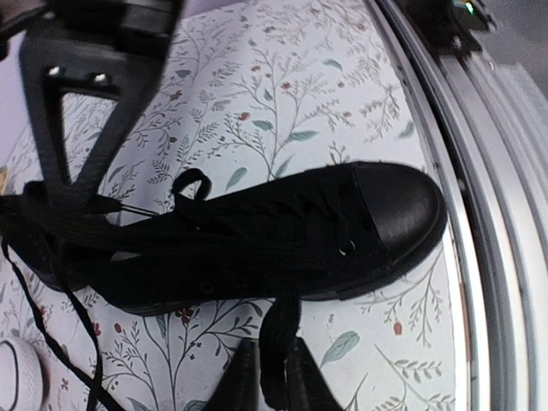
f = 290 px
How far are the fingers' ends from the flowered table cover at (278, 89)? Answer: 10.1 in.
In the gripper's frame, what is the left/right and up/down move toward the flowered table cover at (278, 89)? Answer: Right 0.2 in, then up 2.7 in.
